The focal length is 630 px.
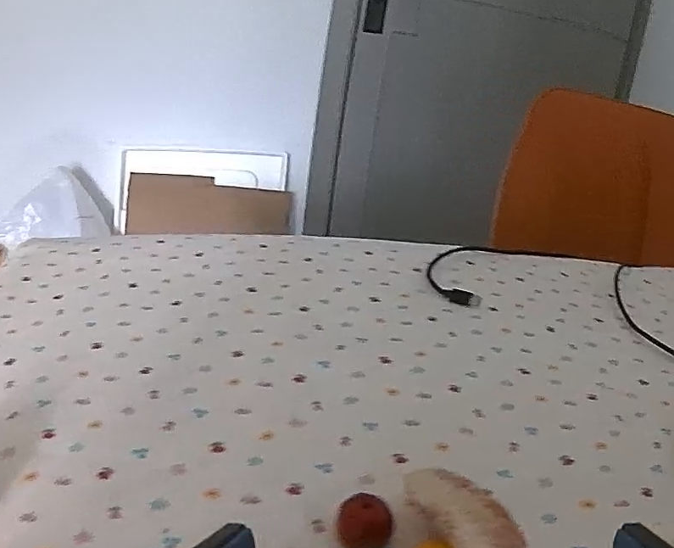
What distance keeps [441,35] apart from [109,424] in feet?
5.058

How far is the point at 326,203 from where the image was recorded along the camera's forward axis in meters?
1.772

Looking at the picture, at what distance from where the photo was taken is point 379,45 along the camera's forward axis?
5.287ft

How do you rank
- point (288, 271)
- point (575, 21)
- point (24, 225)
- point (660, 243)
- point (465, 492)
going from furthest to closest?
1. point (575, 21)
2. point (24, 225)
3. point (660, 243)
4. point (288, 271)
5. point (465, 492)

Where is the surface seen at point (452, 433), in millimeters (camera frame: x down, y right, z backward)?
(84, 60, -321)

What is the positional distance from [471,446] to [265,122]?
58.71 inches

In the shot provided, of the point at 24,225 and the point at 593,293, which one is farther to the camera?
the point at 24,225

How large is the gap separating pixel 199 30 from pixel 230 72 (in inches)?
5.73

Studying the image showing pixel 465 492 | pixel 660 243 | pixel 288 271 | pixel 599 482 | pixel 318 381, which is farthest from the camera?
pixel 660 243

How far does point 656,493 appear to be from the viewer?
0.281 meters

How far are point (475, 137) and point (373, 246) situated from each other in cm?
126.9

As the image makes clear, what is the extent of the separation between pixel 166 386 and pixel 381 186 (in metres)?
1.470

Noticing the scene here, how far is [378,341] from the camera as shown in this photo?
0.402 m

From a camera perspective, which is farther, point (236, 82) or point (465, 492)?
point (236, 82)

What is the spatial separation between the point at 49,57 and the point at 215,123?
1.722ft

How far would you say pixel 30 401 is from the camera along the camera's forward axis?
31.4cm

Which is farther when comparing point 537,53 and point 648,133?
point 537,53

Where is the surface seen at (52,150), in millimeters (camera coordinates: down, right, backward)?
(-372, -811, -1650)

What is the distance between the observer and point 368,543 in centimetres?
23.7

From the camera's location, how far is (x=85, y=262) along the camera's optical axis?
0.483m

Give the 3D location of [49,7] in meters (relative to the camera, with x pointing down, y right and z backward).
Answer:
(-0.750, -0.801, -1.501)

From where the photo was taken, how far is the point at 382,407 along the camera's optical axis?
338 millimetres

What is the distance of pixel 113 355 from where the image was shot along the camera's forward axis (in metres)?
0.363
